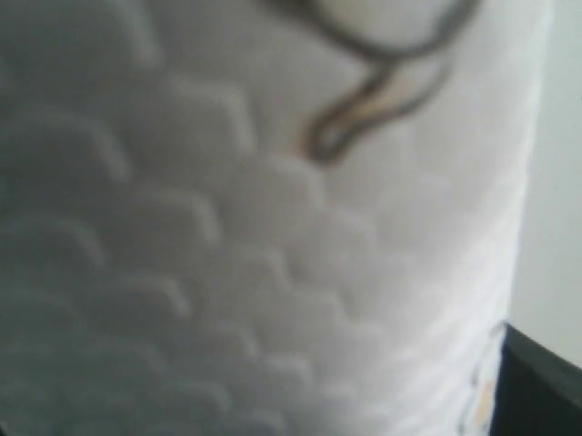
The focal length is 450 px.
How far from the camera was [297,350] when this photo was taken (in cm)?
5.8

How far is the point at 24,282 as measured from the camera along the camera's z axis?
0.050 m

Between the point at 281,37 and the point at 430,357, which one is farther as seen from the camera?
the point at 430,357

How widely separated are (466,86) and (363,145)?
0.015m

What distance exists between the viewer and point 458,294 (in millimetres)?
64

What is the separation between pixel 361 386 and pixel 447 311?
16 millimetres

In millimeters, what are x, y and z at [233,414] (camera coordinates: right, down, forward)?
(-8, 29, 61)

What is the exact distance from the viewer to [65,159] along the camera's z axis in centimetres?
4.6

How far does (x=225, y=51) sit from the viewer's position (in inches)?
1.76

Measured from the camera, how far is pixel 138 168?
47 millimetres

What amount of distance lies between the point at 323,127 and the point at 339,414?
4.1cm

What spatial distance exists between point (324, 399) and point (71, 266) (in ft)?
0.120

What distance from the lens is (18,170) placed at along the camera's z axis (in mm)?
46

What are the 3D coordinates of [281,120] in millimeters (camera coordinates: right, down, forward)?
(-1, -8, 48)

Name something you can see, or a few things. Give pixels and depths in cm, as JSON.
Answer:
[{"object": "embossed paper", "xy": [255, 235], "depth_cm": 5.1}]

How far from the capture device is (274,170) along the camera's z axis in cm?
4.9
